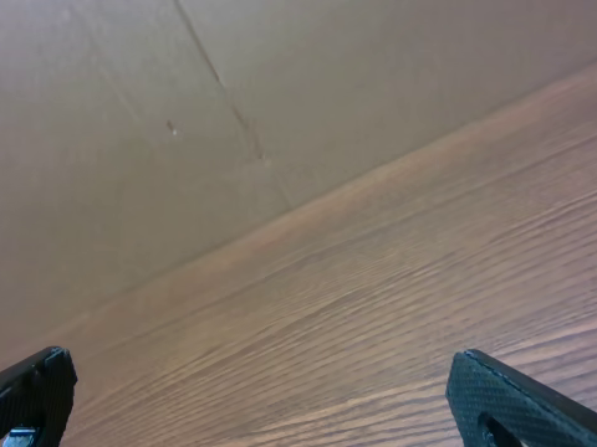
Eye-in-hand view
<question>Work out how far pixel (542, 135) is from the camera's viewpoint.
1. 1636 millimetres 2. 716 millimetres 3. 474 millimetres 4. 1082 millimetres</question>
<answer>3.</answer>
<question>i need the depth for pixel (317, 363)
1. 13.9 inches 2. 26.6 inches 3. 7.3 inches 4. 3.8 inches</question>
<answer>1.</answer>
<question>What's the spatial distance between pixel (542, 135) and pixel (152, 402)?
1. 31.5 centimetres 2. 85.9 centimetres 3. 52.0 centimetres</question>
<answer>3.</answer>
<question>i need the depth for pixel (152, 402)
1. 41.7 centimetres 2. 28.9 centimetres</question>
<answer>1.</answer>
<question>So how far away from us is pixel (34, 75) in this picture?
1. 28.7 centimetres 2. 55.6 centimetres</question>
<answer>2.</answer>
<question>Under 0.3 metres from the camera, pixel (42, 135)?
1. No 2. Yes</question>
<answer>1.</answer>
